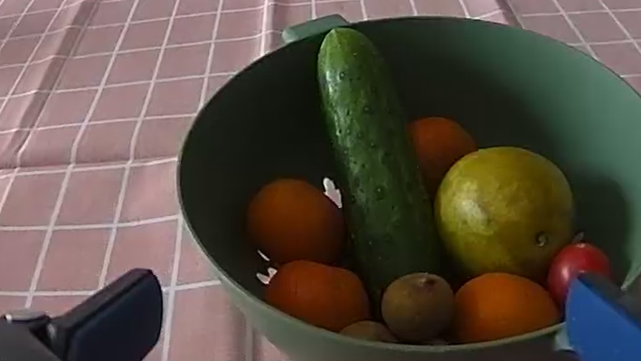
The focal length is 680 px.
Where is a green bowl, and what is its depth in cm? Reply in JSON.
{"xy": [640, 133], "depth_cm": 27.8}
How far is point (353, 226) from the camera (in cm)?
28.7
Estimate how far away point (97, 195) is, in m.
0.369
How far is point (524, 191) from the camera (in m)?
0.269
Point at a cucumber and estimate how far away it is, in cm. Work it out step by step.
Position in the image: (373, 165)
Edges: (335, 169), (415, 153)
Size in pixels = sqrt((415 - 335)^2 + (169 - 153)^2) = 82 px
Actual size ≈ 3.6 cm
Depth = focal length * actual size / size in pixels = 680 * 3.6 / 82 = 29.9 cm
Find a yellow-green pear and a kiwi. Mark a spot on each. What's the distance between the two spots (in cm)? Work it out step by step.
Yellow-green pear: pixel (504, 214), depth ≈ 26.5 cm
Kiwi: pixel (419, 307), depth ≈ 24.4 cm
Difference across the image ≈ 4.7 cm
Depth difference = 26.5 - 24.4 = 2.1 cm
Straight-line distance = sqrt(difference across the image^2 + depth difference^2) = sqrt(4.7^2 + 2.1^2) = 5.1 cm
